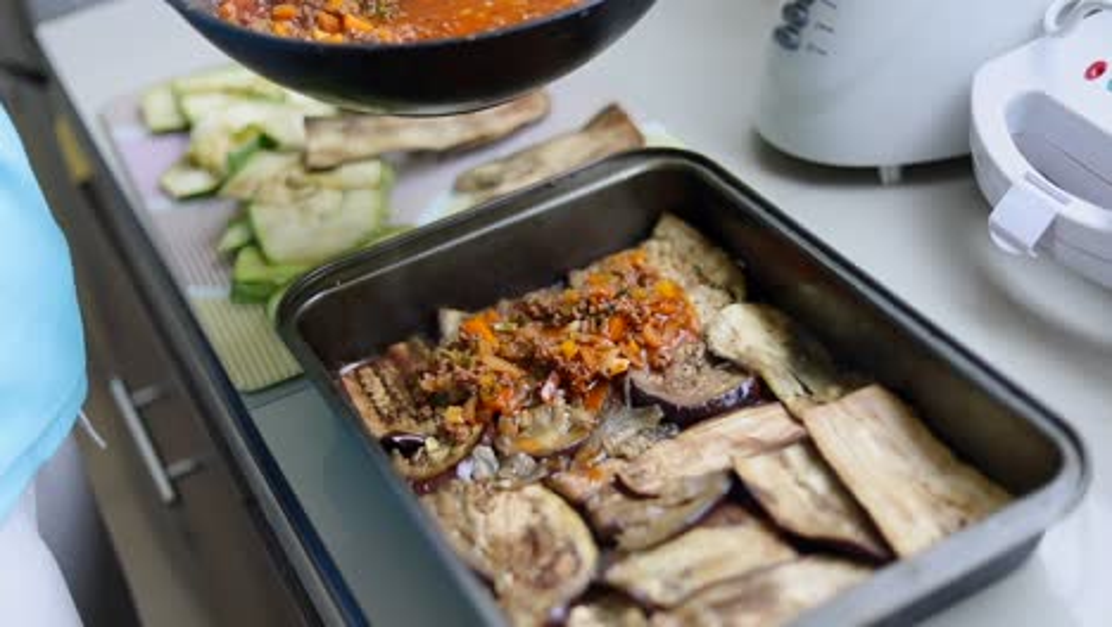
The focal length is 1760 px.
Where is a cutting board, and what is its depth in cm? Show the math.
Location: (212, 217)
Edge pixels: (165, 260), (630, 112)
Size in pixels = √((630 - 165)² + (260 - 112)²) = 488 px
Physical size ≈ 34.2 cm
Depth = focal length × physical size / size in pixels = 1760 × 34.2 / 488 = 123.3 cm
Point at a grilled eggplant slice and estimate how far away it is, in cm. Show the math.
Location: (417, 131)
Edge pixels: (307, 148), (547, 112)
Size in pixels = √((547 - 307)² + (148 - 112)²) = 243 px
Physical size ≈ 17.5 cm
Depth = focal length × physical size / size in pixels = 1760 × 17.5 / 243 = 126.7 cm
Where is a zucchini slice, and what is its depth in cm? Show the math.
Location: (314, 222)
Edge pixels: (255, 229), (388, 212)
Size in pixels = √((388 - 255)² + (229 - 212)²) = 134 px
Physical size ≈ 9.2 cm
Depth = focal length × physical size / size in pixels = 1760 × 9.2 / 134 = 120.8 cm
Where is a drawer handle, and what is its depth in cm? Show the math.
Location: (146, 442)
Edge pixels: (117, 378), (177, 499)
Size in pixels = √((177 - 117)² + (499 - 378)²) = 135 px
Physical size ≈ 10.0 cm
Depth = focal length × physical size / size in pixels = 1760 × 10.0 / 135 = 130.4 cm
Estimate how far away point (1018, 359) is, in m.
1.061
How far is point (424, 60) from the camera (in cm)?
93.0
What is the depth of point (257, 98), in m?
1.342
